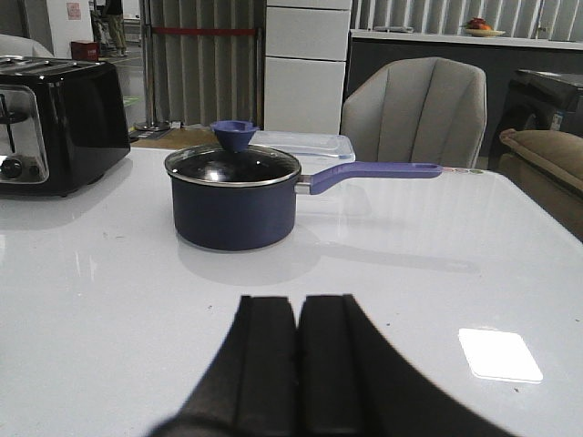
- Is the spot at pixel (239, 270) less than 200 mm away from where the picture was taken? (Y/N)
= N
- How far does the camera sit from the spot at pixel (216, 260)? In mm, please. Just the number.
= 525
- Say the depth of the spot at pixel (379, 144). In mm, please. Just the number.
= 1673
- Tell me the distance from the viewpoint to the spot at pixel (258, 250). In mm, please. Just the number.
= 551
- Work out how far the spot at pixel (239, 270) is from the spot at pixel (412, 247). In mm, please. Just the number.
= 231
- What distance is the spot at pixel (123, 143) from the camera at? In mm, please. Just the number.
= 827
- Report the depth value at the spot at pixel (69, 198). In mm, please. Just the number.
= 667
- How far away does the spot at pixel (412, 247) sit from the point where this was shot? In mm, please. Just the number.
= 583
